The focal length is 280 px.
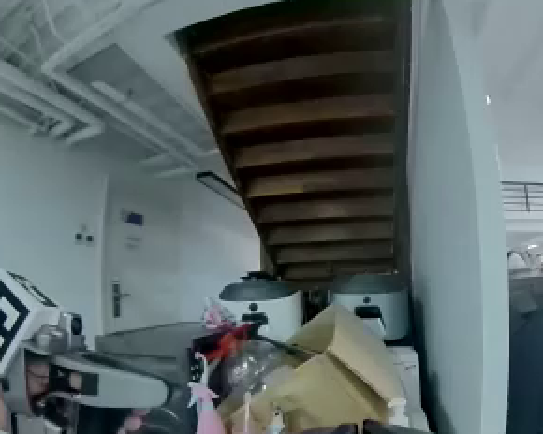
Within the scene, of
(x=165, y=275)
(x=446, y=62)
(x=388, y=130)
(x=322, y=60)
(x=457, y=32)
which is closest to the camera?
(x=457, y=32)

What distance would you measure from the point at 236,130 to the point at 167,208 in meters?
1.725

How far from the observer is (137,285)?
2.824m

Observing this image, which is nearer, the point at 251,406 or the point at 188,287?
the point at 251,406

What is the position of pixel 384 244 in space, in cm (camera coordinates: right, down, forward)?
(104.6, 23.4, 249.1)

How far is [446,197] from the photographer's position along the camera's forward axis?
1.170m

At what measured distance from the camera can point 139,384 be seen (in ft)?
0.683

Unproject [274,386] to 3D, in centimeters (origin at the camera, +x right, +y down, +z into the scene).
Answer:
(-1.4, 43.7, 66.7)

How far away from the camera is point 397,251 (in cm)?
243.9

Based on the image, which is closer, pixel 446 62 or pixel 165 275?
pixel 446 62

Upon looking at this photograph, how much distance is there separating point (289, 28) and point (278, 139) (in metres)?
0.753

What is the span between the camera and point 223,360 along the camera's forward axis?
0.986 m

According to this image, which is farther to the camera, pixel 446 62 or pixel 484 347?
pixel 446 62

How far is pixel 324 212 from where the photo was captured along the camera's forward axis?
232.9 cm

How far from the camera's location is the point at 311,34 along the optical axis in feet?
5.046

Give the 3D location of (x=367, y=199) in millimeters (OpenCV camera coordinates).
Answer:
(765, -162, 2221)

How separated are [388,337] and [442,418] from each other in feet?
1.868

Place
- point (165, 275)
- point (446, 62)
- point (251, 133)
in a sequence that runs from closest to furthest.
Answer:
point (446, 62)
point (251, 133)
point (165, 275)

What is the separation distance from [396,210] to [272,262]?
51.76 inches

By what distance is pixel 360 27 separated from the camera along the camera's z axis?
1437 millimetres

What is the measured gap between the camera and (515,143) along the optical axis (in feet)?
12.997

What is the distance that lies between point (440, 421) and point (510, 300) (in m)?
0.881

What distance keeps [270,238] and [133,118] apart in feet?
5.031
